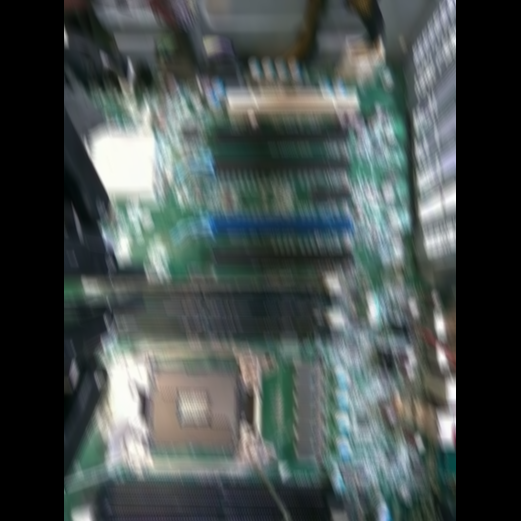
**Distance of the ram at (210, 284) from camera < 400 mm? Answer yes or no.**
yes

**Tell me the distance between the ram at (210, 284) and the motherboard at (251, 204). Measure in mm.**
61 mm

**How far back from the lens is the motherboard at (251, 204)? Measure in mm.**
218 mm

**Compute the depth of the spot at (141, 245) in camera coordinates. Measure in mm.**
215 mm

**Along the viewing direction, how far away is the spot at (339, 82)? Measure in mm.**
217 mm

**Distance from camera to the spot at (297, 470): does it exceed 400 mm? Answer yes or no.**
no

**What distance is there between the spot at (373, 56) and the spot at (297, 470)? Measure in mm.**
265 mm

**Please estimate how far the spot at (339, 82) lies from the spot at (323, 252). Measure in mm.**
117 mm

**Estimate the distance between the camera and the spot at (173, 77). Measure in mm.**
220 mm

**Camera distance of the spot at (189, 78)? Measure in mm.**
221 mm

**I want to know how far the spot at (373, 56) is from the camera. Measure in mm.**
202 mm

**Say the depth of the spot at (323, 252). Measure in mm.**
204 mm

